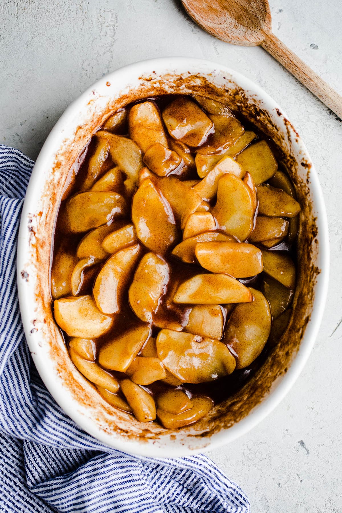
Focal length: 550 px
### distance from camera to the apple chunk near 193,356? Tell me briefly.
It's roughly 42.5 centimetres from the lens.

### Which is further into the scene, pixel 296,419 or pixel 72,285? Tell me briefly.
The farther one is pixel 296,419.

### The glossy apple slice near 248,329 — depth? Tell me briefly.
The camera is 43.3 centimetres from the glossy apple slice near 248,329.

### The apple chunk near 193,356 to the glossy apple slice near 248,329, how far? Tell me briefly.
The distance is about 4.9 centimetres.

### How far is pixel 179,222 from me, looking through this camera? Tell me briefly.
Around 43.1 centimetres.

